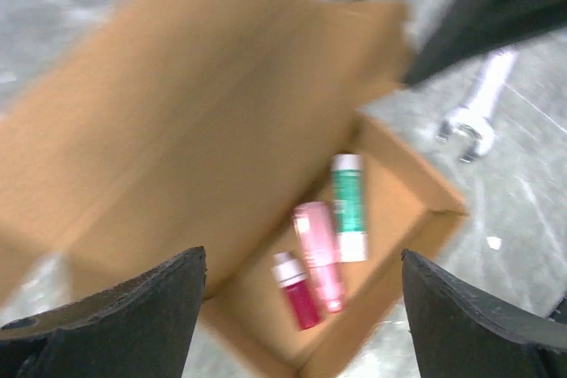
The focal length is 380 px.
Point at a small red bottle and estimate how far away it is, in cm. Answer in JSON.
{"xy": [290, 274], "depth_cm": 27.8}
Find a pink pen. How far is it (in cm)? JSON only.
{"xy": [312, 216], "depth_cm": 28.7}
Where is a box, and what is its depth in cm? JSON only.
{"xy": [212, 169], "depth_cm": 20.6}
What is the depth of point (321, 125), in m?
0.246
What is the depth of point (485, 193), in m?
0.314
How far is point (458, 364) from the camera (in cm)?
9.0
